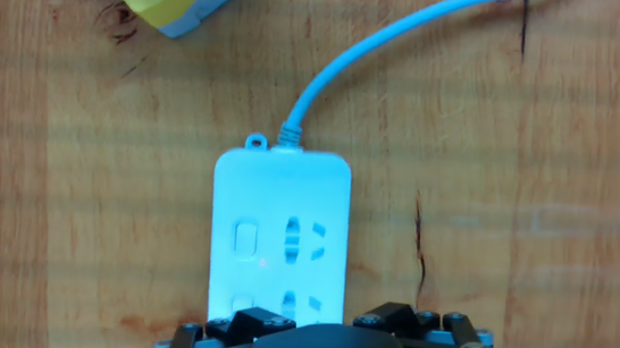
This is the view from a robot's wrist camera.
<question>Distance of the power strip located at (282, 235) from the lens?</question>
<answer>The camera is 277mm from the power strip located at (282, 235).</answer>
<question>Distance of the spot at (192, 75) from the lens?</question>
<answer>The camera is 297mm from the spot at (192, 75).</answer>
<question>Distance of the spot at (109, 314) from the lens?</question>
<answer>The camera is 305mm from the spot at (109, 314).</answer>
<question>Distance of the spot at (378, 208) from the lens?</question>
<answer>The camera is 307mm from the spot at (378, 208).</answer>
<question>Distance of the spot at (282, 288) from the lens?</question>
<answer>The camera is 279mm from the spot at (282, 288).</answer>
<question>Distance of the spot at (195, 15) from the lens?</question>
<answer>The camera is 274mm from the spot at (195, 15).</answer>
